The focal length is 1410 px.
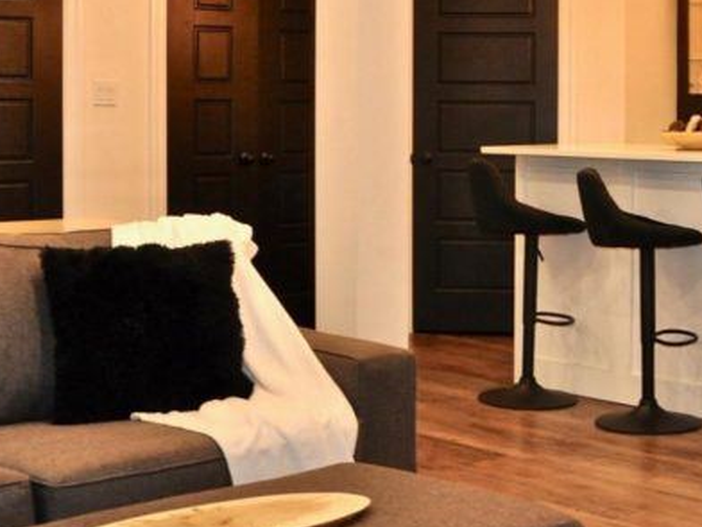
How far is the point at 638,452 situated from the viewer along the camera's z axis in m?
5.10

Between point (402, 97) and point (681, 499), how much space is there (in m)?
1.66

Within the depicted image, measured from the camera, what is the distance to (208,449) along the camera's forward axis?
3384 mm

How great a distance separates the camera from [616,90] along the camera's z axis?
7.67 m

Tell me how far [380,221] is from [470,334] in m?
2.95

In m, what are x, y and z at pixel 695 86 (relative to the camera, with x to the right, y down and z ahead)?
(1.91, -0.97, 7.65)

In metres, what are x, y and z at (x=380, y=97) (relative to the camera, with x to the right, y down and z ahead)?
(0.10, -0.57, 4.89)

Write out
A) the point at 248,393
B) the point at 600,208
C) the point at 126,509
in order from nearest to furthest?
the point at 126,509, the point at 248,393, the point at 600,208

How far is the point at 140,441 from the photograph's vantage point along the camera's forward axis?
3.36 metres

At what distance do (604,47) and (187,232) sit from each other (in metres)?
4.23

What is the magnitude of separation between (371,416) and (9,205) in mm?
3735

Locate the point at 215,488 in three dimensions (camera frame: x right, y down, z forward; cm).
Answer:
(-30, 51, 333)

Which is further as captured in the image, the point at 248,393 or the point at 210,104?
the point at 210,104

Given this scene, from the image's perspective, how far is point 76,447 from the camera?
3323mm

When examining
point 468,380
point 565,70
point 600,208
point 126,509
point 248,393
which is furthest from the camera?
point 565,70

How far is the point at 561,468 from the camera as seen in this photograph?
4901 millimetres

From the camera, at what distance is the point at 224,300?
3782 millimetres

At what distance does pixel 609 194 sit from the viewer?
224 inches

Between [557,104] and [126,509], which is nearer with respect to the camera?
[126,509]

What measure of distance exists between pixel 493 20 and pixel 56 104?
7.74 feet

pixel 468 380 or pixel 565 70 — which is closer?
pixel 468 380

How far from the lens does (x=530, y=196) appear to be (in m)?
6.21

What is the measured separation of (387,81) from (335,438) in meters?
1.71
